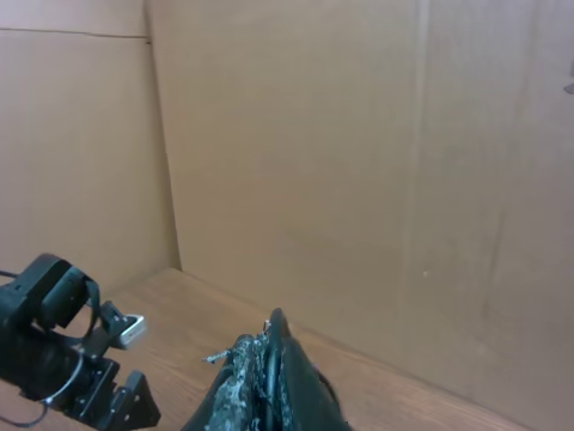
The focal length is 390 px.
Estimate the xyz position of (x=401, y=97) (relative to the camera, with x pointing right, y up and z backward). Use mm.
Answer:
(175, 181, -598)

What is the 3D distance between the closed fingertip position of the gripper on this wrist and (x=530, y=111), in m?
0.533

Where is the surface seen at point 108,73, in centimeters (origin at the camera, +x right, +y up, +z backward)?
(-45.6, 36.1, -97.1)

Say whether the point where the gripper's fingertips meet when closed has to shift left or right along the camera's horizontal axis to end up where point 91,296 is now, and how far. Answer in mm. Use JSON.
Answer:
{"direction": "left", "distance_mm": 218}

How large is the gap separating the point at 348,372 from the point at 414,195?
1.216 feet

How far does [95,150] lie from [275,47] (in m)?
0.551

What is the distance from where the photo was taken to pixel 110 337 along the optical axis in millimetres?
454

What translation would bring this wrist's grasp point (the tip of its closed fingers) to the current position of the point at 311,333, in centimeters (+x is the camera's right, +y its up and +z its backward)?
(5.8, -23.2, -78.6)

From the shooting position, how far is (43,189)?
90.0cm

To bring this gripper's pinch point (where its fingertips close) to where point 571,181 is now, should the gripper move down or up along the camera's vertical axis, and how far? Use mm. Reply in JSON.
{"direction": "up", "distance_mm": 77}

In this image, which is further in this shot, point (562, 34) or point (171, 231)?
point (171, 231)

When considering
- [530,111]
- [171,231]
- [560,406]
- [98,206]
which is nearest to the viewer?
[530,111]

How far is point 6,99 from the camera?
2.682ft

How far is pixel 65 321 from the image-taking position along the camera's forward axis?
1.321 feet

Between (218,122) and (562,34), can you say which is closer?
(562,34)

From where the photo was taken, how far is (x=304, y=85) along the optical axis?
708 mm

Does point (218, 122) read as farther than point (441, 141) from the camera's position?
Yes

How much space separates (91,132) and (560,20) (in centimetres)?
95.8

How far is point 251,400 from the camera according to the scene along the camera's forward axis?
0.208 ft

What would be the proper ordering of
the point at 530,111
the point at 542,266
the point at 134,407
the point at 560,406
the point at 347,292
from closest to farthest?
the point at 134,407 < the point at 530,111 < the point at 542,266 < the point at 560,406 < the point at 347,292

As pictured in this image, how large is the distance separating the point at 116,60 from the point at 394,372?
981 mm

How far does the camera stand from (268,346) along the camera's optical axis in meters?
0.084

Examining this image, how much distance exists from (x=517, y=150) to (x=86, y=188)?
0.935 m

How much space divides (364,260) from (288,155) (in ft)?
0.836

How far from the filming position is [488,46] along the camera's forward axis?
503 mm

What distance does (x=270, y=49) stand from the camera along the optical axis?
28.99 inches

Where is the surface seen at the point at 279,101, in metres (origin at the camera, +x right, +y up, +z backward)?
(-0.015, 0.224, -0.760)
